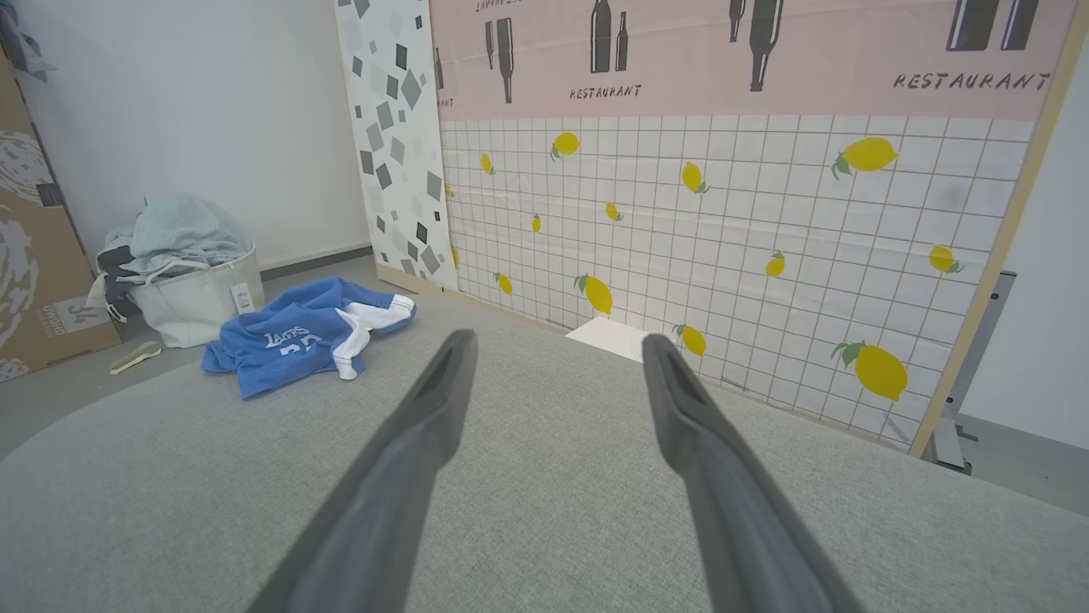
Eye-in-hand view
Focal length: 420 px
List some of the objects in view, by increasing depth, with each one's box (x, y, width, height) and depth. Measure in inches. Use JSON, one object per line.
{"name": "blue shirt", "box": [202, 278, 214, 121], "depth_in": 17.3}
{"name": "lemon print partition panel", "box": [430, 0, 645, 450], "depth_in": 28.1}
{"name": "light blue denim clothing", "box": [107, 194, 146, 82], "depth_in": 46.8}
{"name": "white fabric basket", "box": [128, 245, 137, 102], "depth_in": 48.5}

